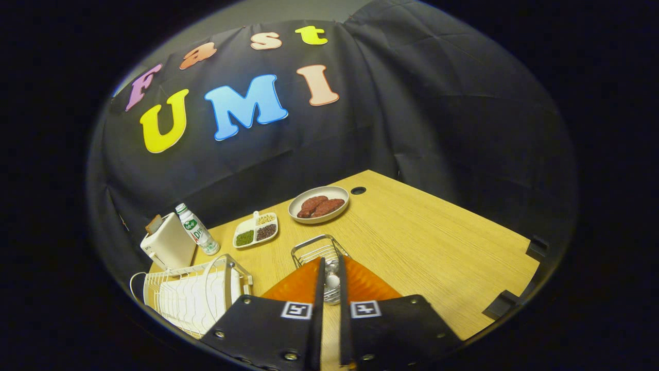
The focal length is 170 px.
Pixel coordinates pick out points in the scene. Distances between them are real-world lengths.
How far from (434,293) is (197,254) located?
652 millimetres

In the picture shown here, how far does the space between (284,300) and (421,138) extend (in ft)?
2.76

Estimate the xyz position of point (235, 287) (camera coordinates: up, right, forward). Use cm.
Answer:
(-22.6, -20.4, 25.0)

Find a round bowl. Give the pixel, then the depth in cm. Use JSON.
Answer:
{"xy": [319, 204], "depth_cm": 49.3}

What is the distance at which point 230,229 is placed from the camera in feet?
1.67

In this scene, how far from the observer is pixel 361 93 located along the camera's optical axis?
78.2 centimetres

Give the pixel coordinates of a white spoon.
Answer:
(332, 280)

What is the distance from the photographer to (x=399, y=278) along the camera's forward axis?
0.754 feet

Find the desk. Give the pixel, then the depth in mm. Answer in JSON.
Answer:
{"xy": [411, 242], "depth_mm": 294}

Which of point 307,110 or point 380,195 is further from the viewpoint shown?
point 307,110

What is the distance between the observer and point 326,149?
811mm

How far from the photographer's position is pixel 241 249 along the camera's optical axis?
1.311 ft

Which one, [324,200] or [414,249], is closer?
[414,249]

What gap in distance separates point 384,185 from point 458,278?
0.40 metres

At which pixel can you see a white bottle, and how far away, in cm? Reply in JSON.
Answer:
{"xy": [197, 229], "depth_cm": 34.3}

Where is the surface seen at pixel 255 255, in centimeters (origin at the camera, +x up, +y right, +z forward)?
(-18.3, -19.8, 36.4)

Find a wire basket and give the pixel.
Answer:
[315,250]

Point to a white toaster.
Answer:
(167, 242)

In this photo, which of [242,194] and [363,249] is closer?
[363,249]

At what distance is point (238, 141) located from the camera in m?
0.61

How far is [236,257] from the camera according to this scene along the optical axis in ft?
1.20

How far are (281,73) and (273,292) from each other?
3.068 ft

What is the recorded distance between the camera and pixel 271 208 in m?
0.58
